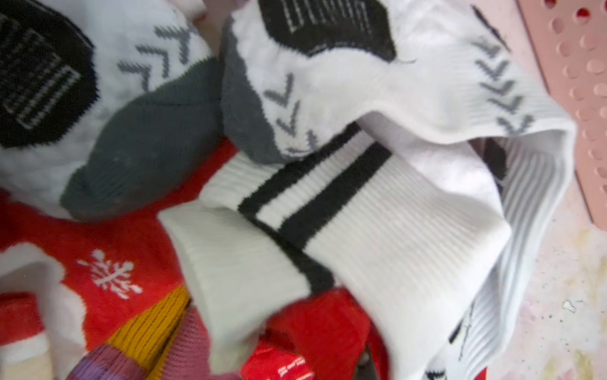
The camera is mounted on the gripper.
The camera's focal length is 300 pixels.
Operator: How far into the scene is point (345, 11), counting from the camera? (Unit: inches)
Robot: approximately 4.2 in
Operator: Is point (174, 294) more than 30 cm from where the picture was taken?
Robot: no
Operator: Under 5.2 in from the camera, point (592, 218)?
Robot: no
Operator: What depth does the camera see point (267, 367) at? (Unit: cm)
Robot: approximately 14.4 cm
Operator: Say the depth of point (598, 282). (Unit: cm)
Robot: approximately 23.1 cm
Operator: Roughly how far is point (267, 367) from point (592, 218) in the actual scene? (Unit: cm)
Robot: approximately 26.8 cm
